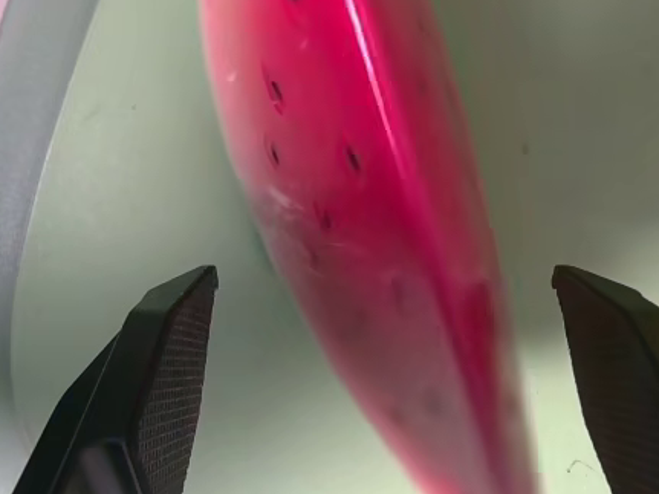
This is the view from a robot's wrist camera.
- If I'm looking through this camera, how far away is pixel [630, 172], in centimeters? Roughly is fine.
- 13 cm
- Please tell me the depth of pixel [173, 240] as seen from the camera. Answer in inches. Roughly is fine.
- 6 in
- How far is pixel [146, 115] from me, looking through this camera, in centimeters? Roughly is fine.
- 14 cm
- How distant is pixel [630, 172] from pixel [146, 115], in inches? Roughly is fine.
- 4 in
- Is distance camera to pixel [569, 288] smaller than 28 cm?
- Yep
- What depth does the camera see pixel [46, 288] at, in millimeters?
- 155 mm
